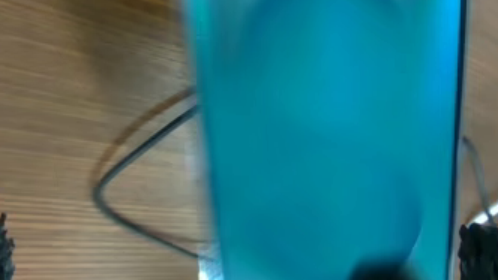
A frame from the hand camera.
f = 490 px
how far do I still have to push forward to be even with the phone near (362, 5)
Still 44 mm.
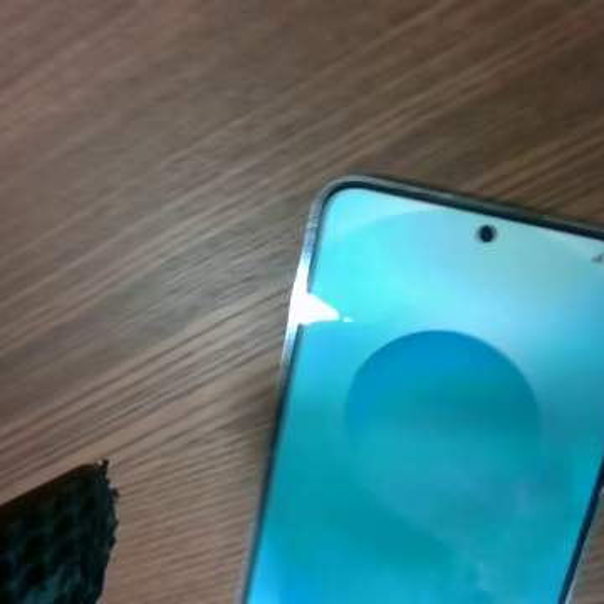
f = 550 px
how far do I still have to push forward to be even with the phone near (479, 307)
Still 29 mm.
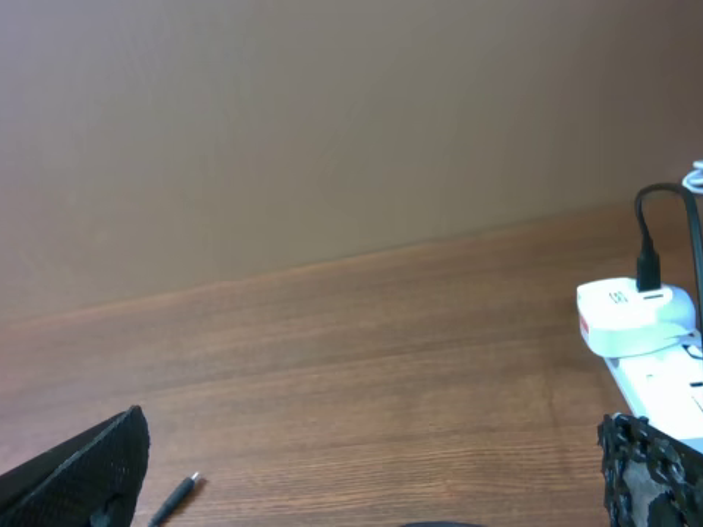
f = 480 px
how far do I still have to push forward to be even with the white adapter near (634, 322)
Still 196 mm.
